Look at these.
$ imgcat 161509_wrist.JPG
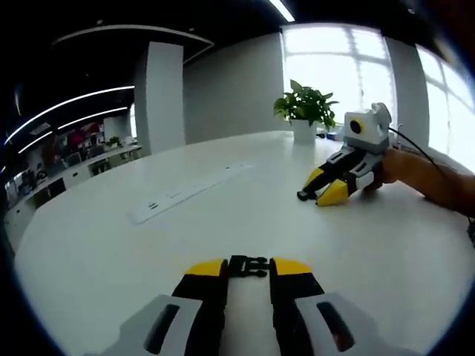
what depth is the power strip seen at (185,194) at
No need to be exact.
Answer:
26 centimetres
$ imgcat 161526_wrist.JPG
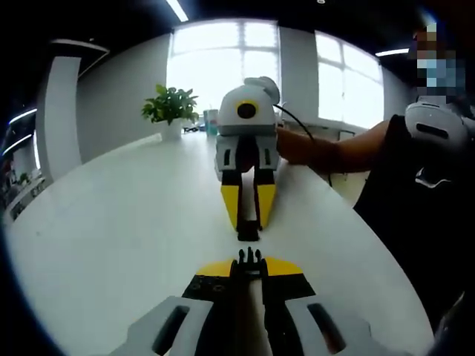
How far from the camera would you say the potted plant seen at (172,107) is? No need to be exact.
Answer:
73 centimetres
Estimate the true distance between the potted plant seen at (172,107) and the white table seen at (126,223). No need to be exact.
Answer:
78 centimetres
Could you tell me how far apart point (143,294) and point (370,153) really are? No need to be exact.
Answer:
46 centimetres
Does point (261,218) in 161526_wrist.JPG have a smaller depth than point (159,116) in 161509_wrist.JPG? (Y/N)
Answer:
Y
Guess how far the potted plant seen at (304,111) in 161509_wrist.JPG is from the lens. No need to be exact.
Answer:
67 centimetres
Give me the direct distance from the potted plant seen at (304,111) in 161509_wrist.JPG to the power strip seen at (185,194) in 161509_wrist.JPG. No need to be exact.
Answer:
69 centimetres
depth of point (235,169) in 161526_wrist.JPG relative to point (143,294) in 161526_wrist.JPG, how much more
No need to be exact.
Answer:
10 centimetres
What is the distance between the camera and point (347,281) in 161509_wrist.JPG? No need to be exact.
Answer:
9 centimetres
